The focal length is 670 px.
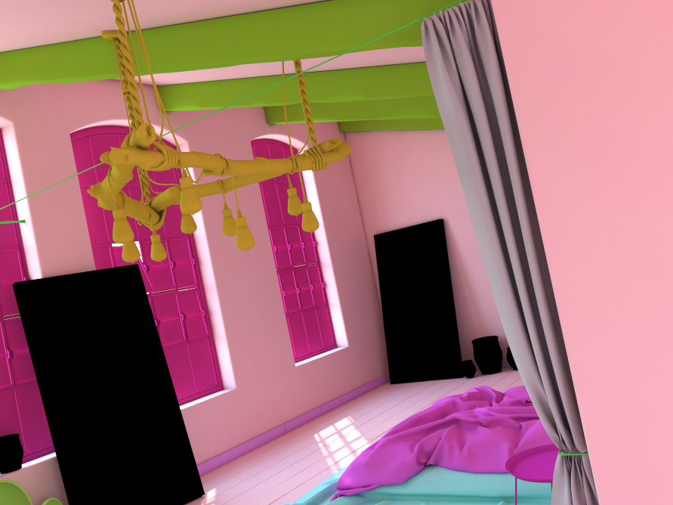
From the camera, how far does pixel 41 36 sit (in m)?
4.74

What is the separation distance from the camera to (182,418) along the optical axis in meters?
6.17

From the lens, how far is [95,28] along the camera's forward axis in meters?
4.44

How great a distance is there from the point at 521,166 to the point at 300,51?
1.49 m

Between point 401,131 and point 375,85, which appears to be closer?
point 375,85

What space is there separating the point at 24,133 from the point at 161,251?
2.51m

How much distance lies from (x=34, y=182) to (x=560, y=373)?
4.88 meters

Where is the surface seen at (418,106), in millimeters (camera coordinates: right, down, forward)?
(923, -1645, 7574)

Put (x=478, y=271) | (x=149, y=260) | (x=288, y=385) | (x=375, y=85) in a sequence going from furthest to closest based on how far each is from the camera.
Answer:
(x=478, y=271) → (x=288, y=385) → (x=149, y=260) → (x=375, y=85)

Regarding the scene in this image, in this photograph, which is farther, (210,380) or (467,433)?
(210,380)

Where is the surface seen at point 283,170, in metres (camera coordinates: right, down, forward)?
(-0.30, -0.47, 3.83)

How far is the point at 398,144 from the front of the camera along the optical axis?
9.85m

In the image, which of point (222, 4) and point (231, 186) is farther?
point (231, 186)

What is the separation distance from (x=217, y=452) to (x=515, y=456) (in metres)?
3.95

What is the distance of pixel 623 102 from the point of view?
8.38 ft

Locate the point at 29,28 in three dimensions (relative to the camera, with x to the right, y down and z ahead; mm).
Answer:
(-2049, -1493, 4468)

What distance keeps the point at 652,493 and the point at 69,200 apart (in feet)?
17.4

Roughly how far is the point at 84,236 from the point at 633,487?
5125 millimetres

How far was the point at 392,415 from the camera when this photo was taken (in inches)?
305

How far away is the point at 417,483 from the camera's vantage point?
484cm

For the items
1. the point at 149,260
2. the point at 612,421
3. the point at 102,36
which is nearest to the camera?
the point at 612,421

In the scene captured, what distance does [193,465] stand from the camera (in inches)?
239

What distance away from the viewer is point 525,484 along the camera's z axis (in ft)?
14.4
